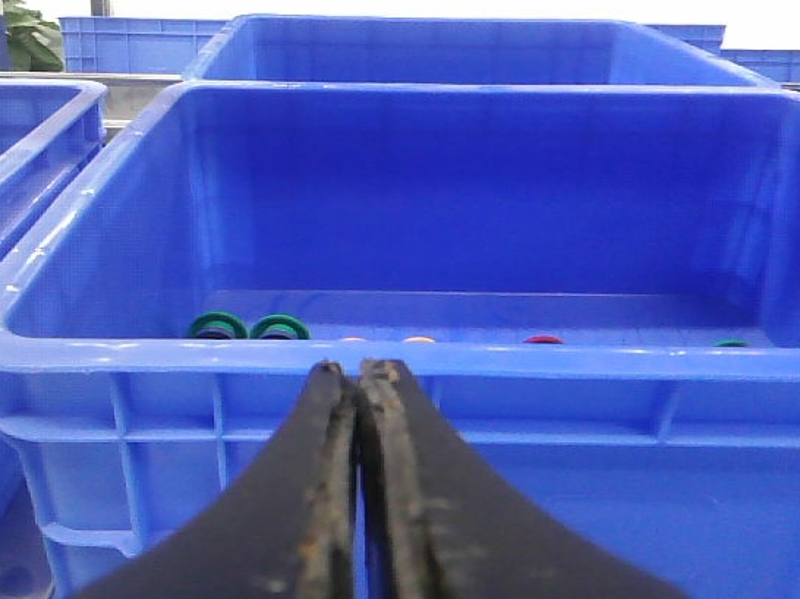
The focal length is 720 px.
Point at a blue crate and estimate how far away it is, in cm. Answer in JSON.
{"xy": [260, 47], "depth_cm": 78.7}
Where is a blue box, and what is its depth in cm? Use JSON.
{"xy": [706, 37], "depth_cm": 149.9}
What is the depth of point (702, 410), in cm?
21.6
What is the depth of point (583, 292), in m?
0.548
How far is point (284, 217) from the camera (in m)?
0.519
